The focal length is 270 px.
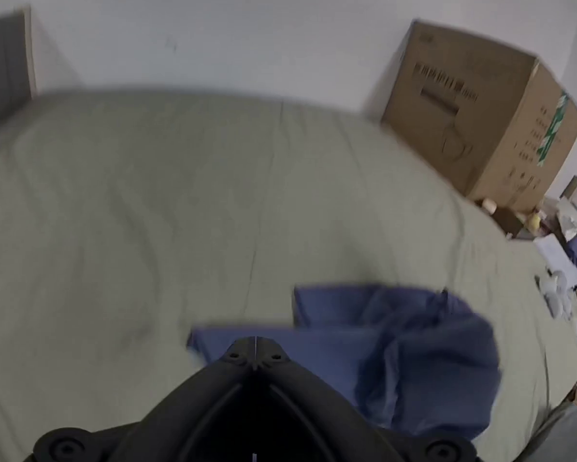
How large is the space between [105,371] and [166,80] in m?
1.007

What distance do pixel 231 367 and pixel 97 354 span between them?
223 mm

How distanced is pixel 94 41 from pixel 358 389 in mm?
1217

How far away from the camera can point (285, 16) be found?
79.8 cm

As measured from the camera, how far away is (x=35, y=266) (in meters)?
0.245

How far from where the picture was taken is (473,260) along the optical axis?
19.80 inches

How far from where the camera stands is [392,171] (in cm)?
70.6

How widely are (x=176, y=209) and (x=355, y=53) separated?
3.244 ft

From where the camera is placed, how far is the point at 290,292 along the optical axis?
337mm

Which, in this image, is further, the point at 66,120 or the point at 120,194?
the point at 66,120

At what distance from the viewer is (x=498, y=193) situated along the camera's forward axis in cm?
75.6

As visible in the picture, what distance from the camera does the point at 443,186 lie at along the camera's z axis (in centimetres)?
74.5

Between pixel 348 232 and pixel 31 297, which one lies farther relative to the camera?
pixel 348 232

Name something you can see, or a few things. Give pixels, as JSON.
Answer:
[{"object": "blurred shirt", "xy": [423, 351]}]

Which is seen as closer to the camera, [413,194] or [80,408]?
[80,408]

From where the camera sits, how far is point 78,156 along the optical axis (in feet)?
1.384

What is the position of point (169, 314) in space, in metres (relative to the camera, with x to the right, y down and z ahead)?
(-0.126, 0.091, 0.270)

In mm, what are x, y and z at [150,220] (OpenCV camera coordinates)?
(-196, -14, 359)
